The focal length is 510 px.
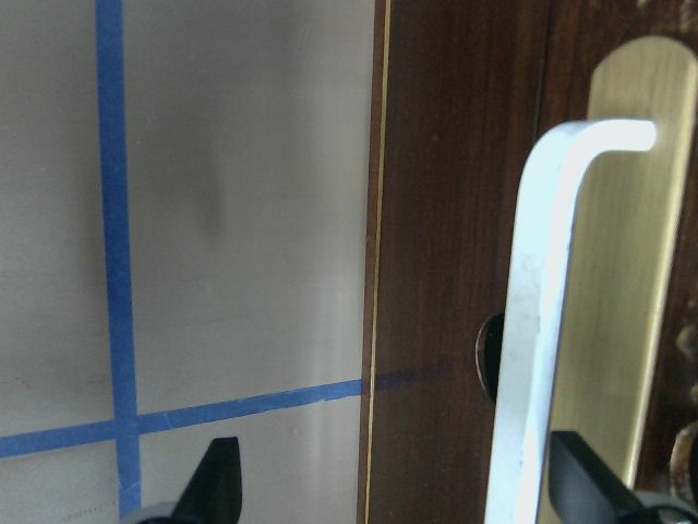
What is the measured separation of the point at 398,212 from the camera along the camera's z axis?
0.823ft

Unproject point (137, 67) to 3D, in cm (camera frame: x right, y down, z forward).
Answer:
(-9.1, -8.4, 21.5)

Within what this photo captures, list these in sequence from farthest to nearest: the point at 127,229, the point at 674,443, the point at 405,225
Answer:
1. the point at 405,225
2. the point at 127,229
3. the point at 674,443

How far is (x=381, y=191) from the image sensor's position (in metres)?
0.26

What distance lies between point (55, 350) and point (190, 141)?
0.363 feet

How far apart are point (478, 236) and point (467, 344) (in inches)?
1.80

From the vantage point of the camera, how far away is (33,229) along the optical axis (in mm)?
210

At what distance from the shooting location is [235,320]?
25.7 cm

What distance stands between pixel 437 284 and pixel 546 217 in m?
0.11

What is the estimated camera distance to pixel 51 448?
0.23 m

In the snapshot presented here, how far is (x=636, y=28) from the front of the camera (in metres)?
0.13

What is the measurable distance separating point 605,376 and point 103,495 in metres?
0.23

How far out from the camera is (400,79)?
0.24 metres

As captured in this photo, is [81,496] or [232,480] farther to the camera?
[81,496]

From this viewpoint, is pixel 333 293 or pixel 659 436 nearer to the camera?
pixel 659 436

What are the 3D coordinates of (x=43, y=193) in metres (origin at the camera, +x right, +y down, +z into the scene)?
(-0.128, -0.029, 0.209)

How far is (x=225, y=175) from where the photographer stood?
0.789 ft
